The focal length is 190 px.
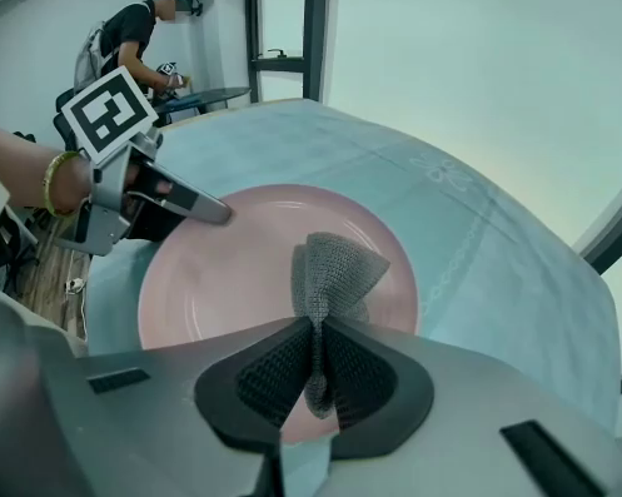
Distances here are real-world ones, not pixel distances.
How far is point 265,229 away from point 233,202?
5.5 cm

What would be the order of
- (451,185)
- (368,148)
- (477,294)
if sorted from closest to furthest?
(477,294), (451,185), (368,148)

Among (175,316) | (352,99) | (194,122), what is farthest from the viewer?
(352,99)

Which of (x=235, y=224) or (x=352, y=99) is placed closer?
(x=235, y=224)

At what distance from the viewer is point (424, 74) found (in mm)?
498

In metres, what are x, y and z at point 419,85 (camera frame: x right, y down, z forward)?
(0.453, -0.665, 0.544)

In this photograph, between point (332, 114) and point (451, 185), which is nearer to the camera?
point (451, 185)

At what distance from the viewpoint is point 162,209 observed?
185mm

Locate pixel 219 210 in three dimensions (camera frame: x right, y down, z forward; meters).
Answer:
(-0.106, -0.042, 0.204)

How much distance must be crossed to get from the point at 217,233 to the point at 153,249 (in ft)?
0.31

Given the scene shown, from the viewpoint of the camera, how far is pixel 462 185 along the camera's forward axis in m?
0.32

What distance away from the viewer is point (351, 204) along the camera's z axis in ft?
0.73

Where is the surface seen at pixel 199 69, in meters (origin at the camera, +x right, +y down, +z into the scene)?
(-1.283, -1.941, 1.386)

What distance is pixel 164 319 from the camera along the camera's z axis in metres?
0.15

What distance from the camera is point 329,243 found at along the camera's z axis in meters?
0.12

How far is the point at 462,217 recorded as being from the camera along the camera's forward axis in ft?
0.86

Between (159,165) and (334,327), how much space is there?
194 mm

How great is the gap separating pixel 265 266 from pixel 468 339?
0.23 metres

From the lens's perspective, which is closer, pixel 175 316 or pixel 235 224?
pixel 175 316

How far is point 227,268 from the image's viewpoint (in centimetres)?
19.6

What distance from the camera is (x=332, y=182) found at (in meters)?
0.30

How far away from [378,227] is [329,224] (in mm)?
59

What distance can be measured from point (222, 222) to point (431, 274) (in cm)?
25.9
